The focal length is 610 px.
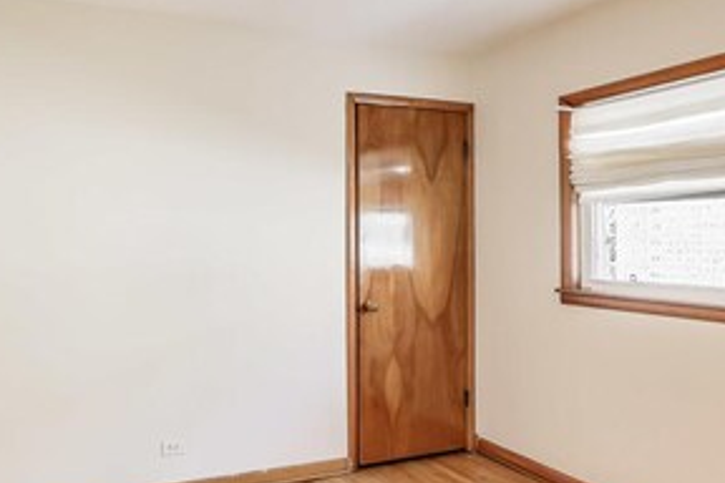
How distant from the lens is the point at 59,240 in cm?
251

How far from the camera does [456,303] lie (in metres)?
3.75

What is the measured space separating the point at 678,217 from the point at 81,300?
8.77 ft

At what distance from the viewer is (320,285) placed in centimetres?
325

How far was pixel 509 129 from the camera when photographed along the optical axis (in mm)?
3609

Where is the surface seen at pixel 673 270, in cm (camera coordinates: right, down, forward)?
(131, 15, 301)

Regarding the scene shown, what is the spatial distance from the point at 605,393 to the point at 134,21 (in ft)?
9.18

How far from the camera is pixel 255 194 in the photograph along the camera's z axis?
3.06 m

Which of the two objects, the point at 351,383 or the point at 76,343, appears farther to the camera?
the point at 351,383

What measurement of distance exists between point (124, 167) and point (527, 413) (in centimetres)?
246

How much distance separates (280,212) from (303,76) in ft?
2.38

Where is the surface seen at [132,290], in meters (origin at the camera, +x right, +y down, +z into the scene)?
(-1.09, 0.23, 2.68)

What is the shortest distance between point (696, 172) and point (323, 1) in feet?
5.58

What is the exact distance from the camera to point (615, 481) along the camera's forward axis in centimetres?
300

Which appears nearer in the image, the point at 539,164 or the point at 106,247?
the point at 106,247

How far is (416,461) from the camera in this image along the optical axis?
3514 mm

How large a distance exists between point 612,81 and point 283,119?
1520 mm

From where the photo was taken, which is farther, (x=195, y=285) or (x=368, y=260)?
(x=368, y=260)

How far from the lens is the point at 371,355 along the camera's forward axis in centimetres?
340

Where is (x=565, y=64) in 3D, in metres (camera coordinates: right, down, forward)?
(0.93, -0.85, 3.31)

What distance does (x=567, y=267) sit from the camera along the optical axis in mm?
3301
